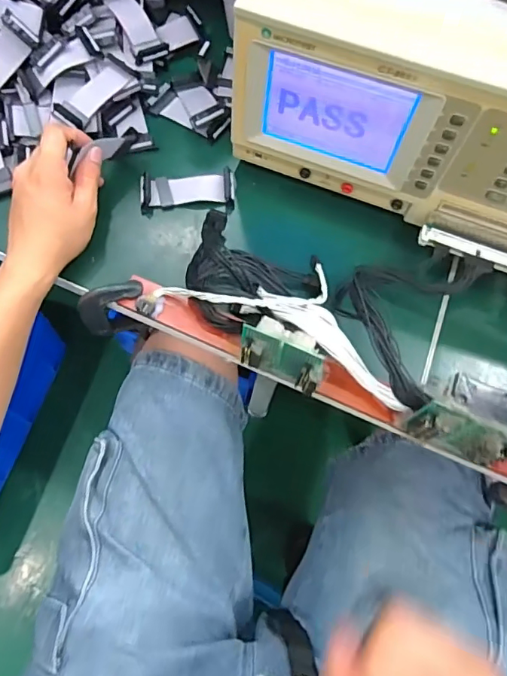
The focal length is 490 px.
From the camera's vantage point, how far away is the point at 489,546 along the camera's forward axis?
51.3 cm

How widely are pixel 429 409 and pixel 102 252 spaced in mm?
316

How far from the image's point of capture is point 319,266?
17.88 inches

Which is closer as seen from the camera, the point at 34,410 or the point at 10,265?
the point at 10,265

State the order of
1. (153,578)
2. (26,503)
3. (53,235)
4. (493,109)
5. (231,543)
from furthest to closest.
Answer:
(26,503) → (231,543) → (153,578) → (53,235) → (493,109)

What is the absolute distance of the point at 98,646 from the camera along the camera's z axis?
0.420 meters

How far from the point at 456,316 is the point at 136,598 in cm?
37.5

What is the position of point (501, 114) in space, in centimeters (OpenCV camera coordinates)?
(17.7, -16.1, 33.8)

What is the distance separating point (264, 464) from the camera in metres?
1.150

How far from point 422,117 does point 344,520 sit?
426 mm

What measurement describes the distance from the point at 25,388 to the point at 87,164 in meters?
0.768

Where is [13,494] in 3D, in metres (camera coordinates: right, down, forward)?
(-0.533, 0.339, 1.112)

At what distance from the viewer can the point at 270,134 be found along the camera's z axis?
441 millimetres

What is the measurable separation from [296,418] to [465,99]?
90.1cm

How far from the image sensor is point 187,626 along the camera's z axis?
449 mm

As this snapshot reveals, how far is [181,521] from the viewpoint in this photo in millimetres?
461

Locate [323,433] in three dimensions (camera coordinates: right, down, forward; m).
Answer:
(0.160, 0.213, 1.170)

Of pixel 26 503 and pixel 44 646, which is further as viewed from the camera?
pixel 26 503

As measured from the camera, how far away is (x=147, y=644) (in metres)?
0.420

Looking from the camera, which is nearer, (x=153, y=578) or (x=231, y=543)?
(x=153, y=578)

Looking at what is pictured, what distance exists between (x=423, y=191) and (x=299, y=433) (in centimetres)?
81.6

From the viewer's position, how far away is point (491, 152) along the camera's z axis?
1.212 feet

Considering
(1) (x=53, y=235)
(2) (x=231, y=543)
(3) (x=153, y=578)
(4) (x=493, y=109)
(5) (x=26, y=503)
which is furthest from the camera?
(5) (x=26, y=503)
